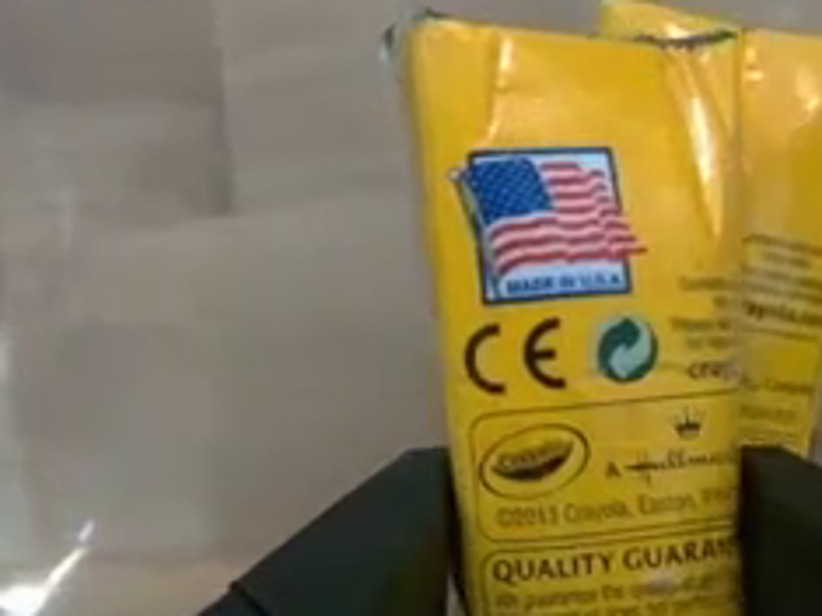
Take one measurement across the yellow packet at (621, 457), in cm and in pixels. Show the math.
True size ≈ 2.5 cm
Endpoints: (456, 471), (735, 449)
Apparent size = √((735 − 456)² + (471 − 449)²) = 280 px
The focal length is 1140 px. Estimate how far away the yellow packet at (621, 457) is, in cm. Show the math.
Distance = focal length × true size / apparent size = 1140 × 2.5 / 280 = 10.2 cm
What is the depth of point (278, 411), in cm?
15.5
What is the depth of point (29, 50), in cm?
15.7
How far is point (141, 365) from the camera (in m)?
0.157
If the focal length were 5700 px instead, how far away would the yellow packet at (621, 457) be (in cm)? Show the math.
Distance = focal length × true size / apparent size = 5700 × 2.5 / 280 = 50.9 cm
